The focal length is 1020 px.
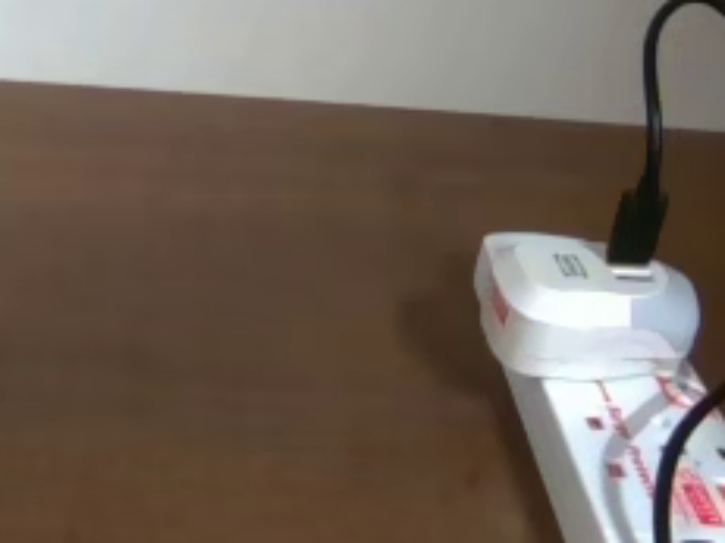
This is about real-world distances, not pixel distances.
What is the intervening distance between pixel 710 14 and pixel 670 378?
337 millimetres

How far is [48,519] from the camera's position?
31.6 centimetres

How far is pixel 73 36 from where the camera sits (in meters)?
0.586

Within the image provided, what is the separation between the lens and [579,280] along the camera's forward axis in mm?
377

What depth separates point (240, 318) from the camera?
0.425 metres

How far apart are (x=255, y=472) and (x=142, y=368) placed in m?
0.066

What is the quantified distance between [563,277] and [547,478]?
6.9 cm

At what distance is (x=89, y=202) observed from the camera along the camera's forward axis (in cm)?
48.6

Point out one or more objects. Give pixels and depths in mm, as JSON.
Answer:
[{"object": "white adapter", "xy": [582, 290], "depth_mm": 375}]

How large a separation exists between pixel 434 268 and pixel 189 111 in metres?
0.196

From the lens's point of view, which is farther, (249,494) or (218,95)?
(218,95)

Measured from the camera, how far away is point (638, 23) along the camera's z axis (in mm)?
635

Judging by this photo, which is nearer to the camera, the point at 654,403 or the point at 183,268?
the point at 654,403

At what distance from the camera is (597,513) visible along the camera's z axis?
1.084 feet

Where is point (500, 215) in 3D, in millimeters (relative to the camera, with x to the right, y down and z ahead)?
(67, -29, 539)

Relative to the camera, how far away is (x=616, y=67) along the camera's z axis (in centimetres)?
64.8

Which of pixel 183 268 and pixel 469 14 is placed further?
pixel 469 14

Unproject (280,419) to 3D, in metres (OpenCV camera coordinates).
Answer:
(-0.031, 0.053, 0.376)
